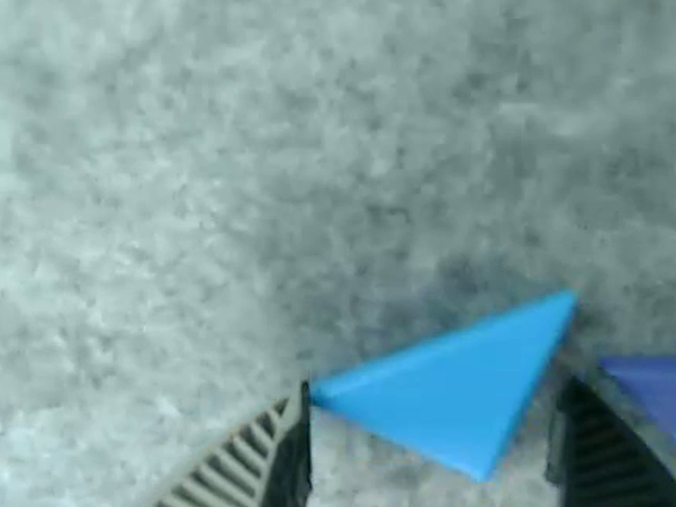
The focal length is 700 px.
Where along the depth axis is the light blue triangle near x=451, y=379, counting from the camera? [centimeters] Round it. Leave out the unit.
11
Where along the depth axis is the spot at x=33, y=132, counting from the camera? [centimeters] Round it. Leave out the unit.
12
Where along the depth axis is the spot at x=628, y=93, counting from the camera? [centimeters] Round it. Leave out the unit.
11
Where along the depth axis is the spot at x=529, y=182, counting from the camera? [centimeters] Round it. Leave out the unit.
11
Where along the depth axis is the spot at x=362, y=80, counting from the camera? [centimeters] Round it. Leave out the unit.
11
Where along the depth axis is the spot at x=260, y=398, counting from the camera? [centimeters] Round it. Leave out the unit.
13
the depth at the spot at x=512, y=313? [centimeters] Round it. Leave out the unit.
11
